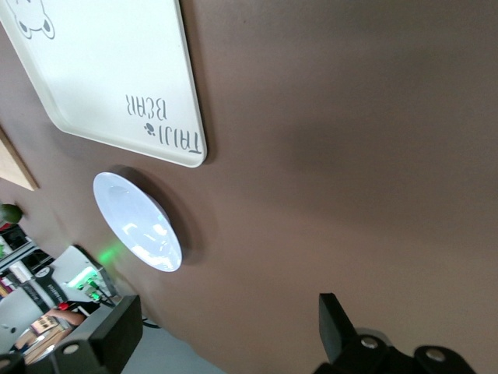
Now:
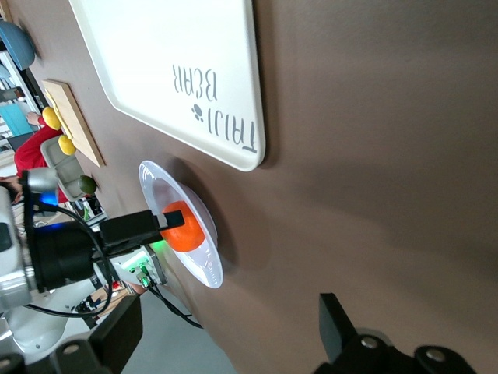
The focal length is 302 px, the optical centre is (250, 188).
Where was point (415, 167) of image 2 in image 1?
[295, 148]
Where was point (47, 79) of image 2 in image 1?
out of view
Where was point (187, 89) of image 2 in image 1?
[140, 112]
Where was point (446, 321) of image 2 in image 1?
[327, 236]
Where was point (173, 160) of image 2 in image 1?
[126, 169]
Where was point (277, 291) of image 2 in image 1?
[226, 258]
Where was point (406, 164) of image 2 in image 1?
[290, 147]
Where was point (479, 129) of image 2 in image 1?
[317, 126]
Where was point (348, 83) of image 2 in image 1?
[254, 105]
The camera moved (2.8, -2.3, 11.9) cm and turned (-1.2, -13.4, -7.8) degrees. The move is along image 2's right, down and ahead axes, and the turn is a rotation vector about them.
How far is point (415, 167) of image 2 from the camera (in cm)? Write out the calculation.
Same point in image 1: (295, 148)
Lens distortion: small
Corrected for the turn = (295, 148) rotated by (1.2, 13.4, 7.8) degrees = (377, 151)
Disparity in x = 377 - 415 = -38 px
Pixels from centre = 377 - 250 = 127 px
Depth = (focal length * move right - pixels from centre * move ahead) / disparity = (302 * 2.8 - 127 * 11.9) / (-38) = (845.6 - 1511.3) / (-38) = -665.7 / (-38) = 17.5 cm
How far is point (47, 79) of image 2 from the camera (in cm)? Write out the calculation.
Same point in image 1: out of view, so can't triangulate
Estimated depth ≈ 96.1 cm
